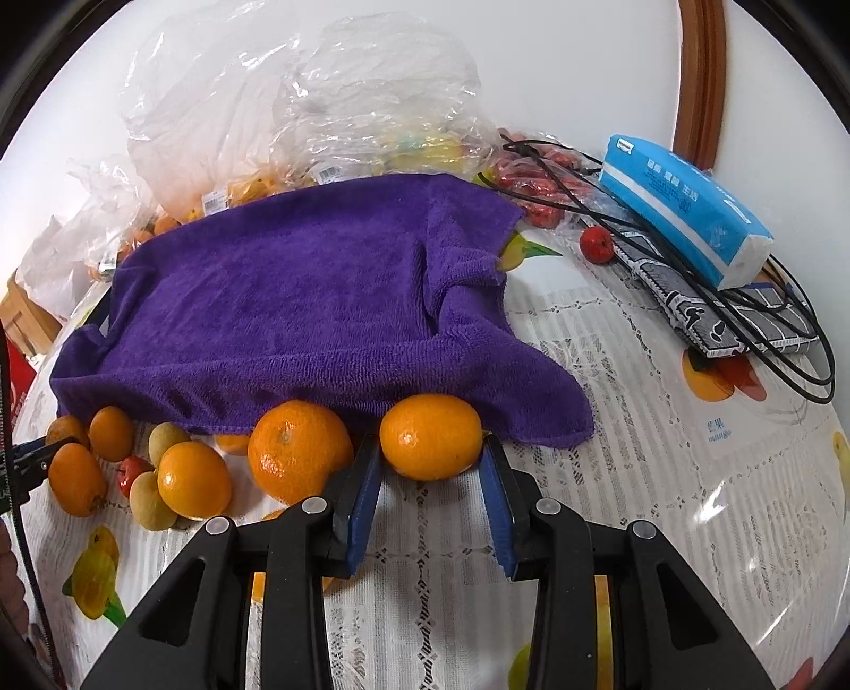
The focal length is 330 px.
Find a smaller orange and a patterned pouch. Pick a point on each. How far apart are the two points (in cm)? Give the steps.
Smaller orange: pixel (432, 436), depth ≈ 10.5 cm
Patterned pouch: pixel (690, 313), depth ≈ 14.2 cm
Offset in the image plane ≈ 15.6 cm
Depth offset = 14.2 - 10.5 = 3.7 cm
Total distance = √(offset in the image plane² + depth offset²) = √(15.6² + 3.7²) = 16.0 cm
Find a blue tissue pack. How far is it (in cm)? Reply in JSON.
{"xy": [685, 210], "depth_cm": 16.7}
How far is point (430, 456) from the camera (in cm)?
10.4
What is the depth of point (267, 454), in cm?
10.1
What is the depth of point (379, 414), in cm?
12.5
